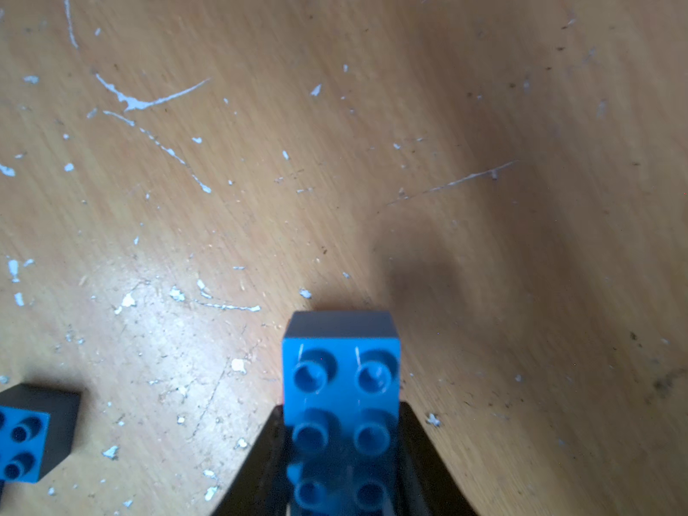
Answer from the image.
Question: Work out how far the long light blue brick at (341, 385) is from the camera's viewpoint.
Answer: 2.9 inches.

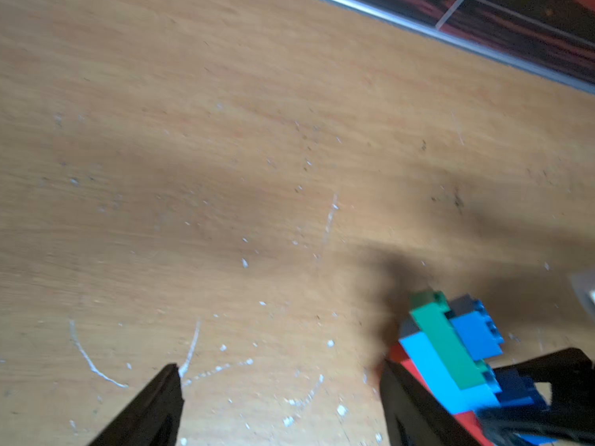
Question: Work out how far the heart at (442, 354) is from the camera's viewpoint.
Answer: 7.9 inches.

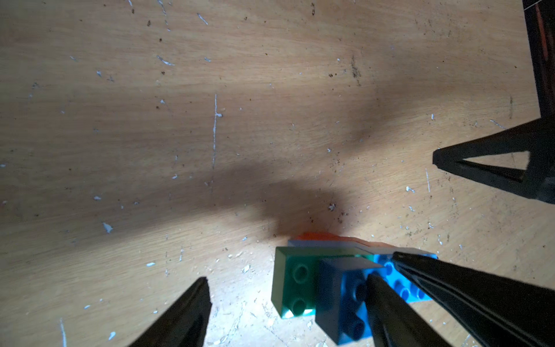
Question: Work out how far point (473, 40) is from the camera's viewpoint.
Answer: 13.1 inches.

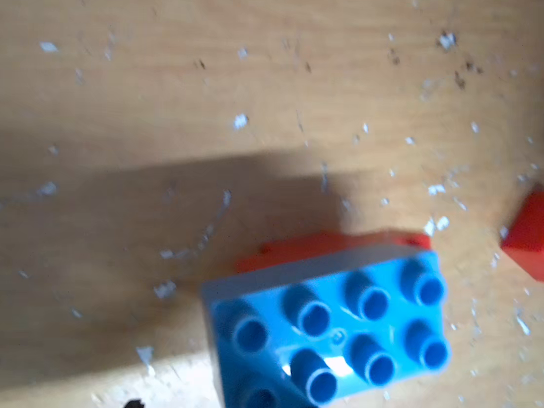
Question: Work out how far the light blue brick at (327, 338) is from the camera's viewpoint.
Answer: 3.6 inches.

